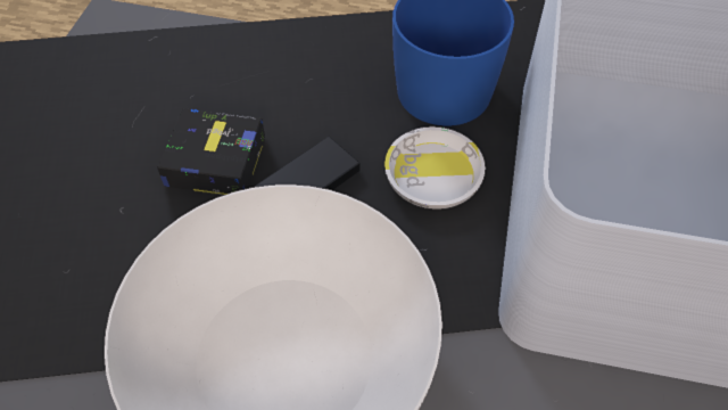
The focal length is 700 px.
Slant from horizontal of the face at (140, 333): 57°
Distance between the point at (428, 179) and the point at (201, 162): 16.4 cm
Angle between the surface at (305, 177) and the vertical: 90°
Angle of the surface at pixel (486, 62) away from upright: 2°
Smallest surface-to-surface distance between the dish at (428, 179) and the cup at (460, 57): 1.2 cm
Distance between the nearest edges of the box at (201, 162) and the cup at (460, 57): 10.9 cm
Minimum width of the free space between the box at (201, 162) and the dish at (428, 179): 9.7 cm
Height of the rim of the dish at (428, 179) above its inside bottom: 1.0 cm
